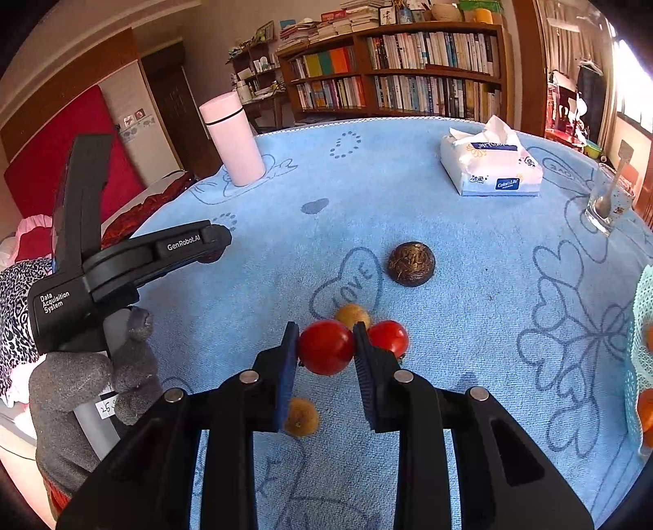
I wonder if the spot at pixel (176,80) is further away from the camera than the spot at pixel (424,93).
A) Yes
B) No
A
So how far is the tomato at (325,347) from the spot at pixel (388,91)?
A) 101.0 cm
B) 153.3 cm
B
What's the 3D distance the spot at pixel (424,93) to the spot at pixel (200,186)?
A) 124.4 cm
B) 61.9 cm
A
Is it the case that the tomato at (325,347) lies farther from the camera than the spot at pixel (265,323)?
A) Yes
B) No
B
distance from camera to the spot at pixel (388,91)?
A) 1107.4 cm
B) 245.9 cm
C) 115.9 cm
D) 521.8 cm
C
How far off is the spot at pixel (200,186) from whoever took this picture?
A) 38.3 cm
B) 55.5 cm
A
